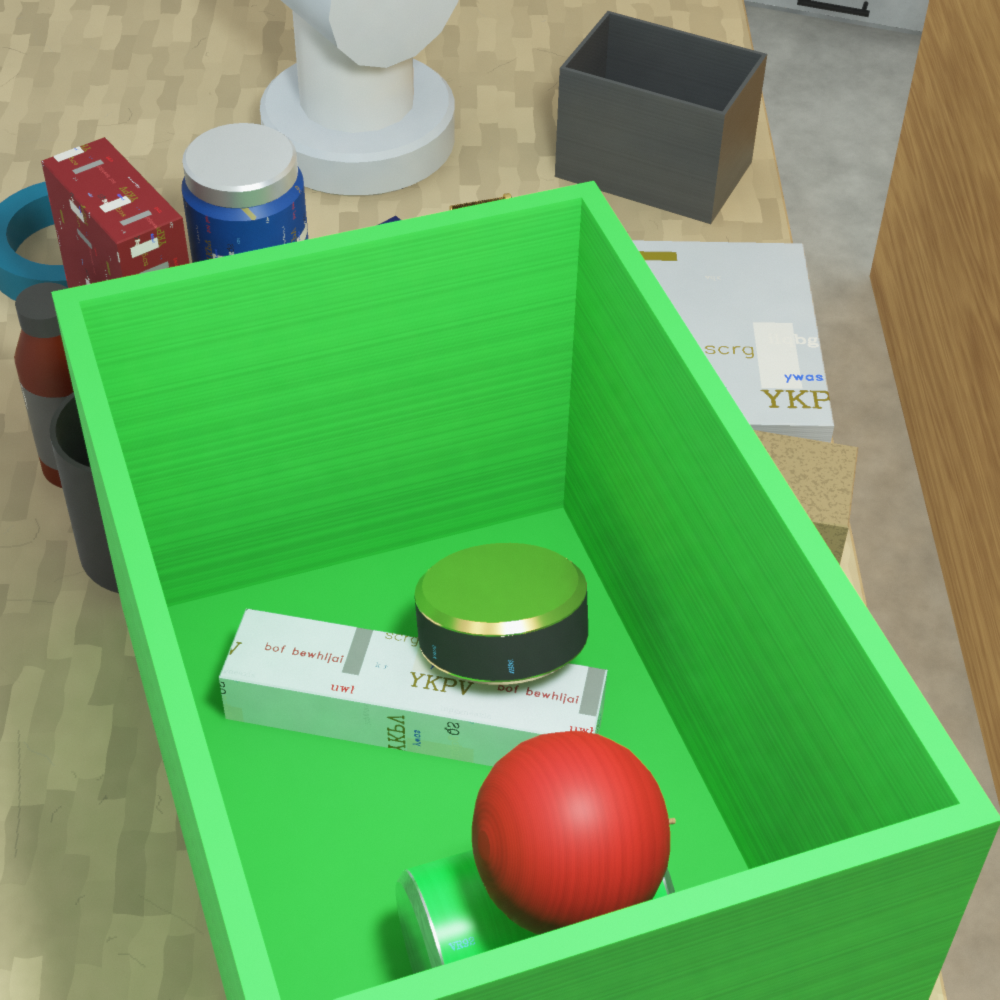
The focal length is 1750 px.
The bin at [656, 128] lies at roughly 114.3cm from the camera.
Measured from the camera, the box at [392, 692] is 85.7cm away.
The can at [502, 613] is at a depth of 83.4cm.
Point [625, 516] sits 88.7cm from the camera.
With point [348, 977] set to zero depth, point [355, 534] sits at 15.6cm.
From the lens, point [631, 219] is about 117.8cm away.
Measured point to point, the bin at [656, 128] and the box at [392, 692] are 46.8cm apart.
As the crow flies, the can at [502, 613] to point [631, 219] is 43.0cm.
